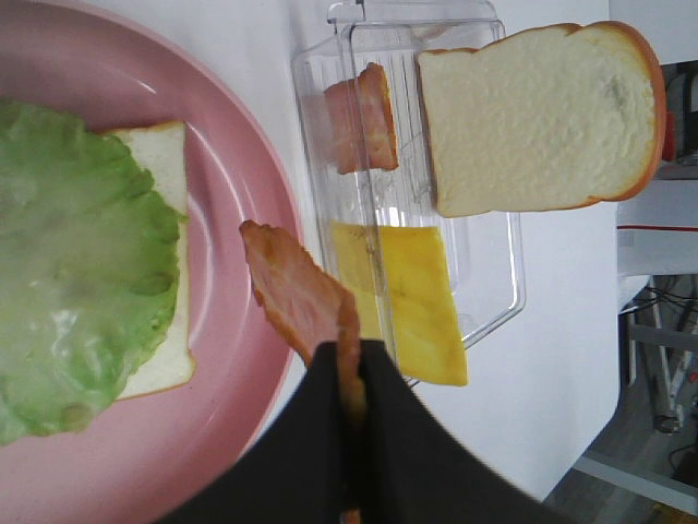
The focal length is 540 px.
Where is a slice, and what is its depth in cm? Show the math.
Position in the image: (546, 117)
Edges: (428, 134), (664, 103)
Size in pixels = sqrt((664 - 428)^2 + (134 - 103)^2) = 238 px
True size: about 13.2 cm
Distance = focal length * true size / size in pixels = 540 * 13.2 / 238 = 29.9 cm
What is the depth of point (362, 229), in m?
0.272
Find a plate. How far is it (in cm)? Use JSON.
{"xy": [71, 57], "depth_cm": 20.0}
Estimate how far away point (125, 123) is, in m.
0.220
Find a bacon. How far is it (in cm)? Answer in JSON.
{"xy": [374, 93], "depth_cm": 22.9}
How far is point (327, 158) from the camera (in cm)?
29.3
